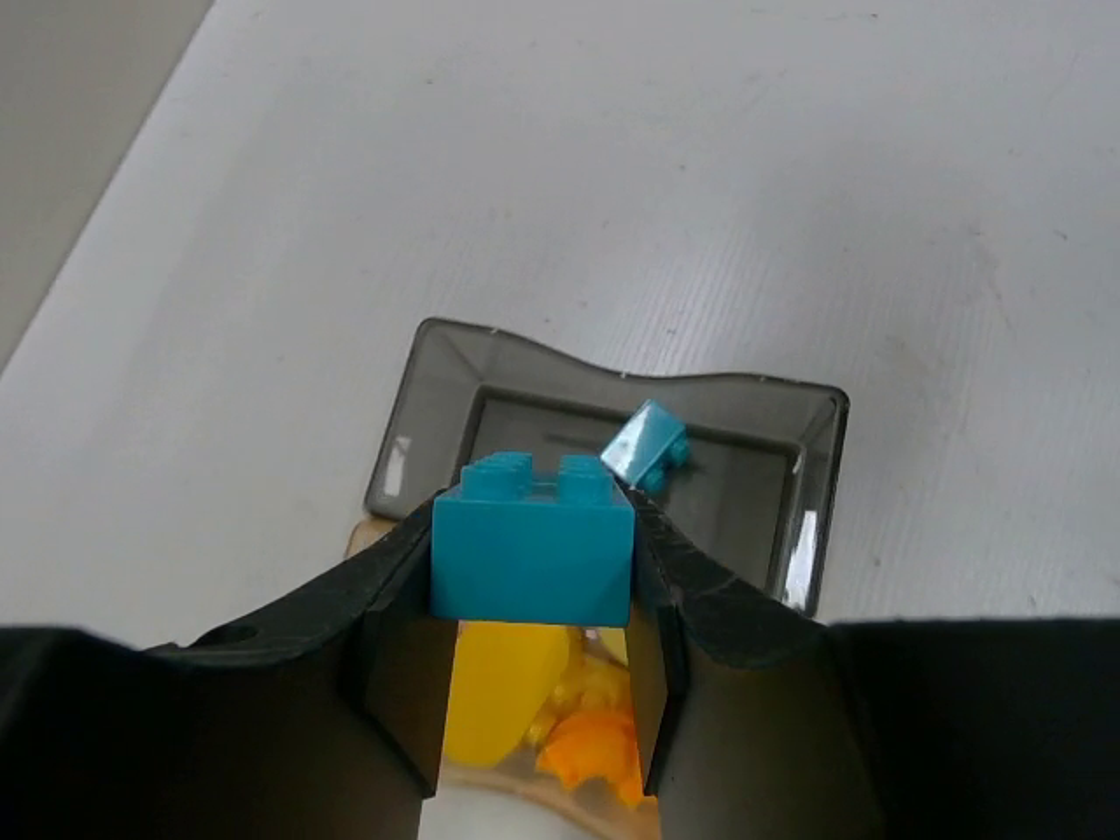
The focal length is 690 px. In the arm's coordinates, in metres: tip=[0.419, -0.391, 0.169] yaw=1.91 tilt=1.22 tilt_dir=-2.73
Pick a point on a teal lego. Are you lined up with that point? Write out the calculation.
Teal lego: pixel (531, 546)
Spot straight below the gripper: (538, 504)
Offset right in the picture ≈ 0.006 m
Offset up in the picture ≈ -0.014 m
Picture right, in the arm's axes = (cos(yaw), sin(yaw)) = (cos(1.91), sin(1.91)) = (-0.333, 0.943)
Picture up, in the arm's axes = (-sin(yaw), cos(yaw)) = (-0.943, -0.333)
Move = offset right × picture right + offset up × picture up = 0.006 × (-0.333, 0.943) + (-0.014) × (-0.943, -0.333) = (0.011, 0.010) m
Goal = tip + move = (0.419, -0.391) + (0.011, 0.010) = (0.430, -0.381) m
Distance to move = √(0.011² + 0.010²) = 0.015 m
Lined up (within 0.02 m)? 0.015 < 0.02, so yes
